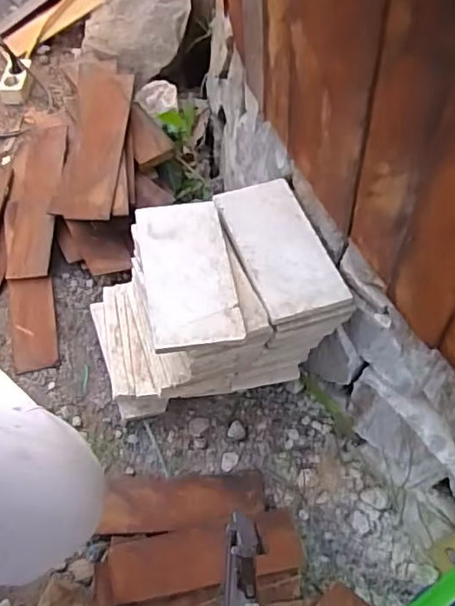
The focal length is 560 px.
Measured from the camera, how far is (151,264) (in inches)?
26.34

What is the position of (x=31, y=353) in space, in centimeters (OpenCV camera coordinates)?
(-31.8, 8.4, 86.6)

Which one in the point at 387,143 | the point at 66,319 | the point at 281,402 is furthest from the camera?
the point at 66,319

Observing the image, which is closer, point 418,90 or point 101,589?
point 418,90

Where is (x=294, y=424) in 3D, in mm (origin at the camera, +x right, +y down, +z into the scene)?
(94, 181, 818)

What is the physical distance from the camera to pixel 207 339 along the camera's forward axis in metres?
0.607

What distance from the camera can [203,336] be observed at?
1.989 ft

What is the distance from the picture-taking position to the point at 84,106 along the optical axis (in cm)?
107.0

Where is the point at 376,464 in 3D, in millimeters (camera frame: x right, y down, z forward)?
(191, 216, 750)

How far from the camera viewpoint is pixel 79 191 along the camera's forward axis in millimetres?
953

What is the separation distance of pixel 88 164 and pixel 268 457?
1.965 ft

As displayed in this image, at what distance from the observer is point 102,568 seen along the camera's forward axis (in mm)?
689

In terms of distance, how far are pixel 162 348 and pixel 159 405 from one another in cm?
23.8

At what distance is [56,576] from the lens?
67.8 centimetres

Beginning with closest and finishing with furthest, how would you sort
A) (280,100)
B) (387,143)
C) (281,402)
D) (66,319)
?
(387,143)
(280,100)
(281,402)
(66,319)

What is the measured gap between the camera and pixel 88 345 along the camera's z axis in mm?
896

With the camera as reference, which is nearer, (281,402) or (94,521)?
(94,521)

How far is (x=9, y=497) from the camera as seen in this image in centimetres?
40.8

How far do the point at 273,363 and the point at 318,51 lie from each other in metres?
0.373

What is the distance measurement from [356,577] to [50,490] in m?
0.481

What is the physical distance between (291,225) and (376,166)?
0.618 feet

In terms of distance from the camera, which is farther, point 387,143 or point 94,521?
point 387,143

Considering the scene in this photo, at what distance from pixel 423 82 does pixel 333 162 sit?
0.179 meters
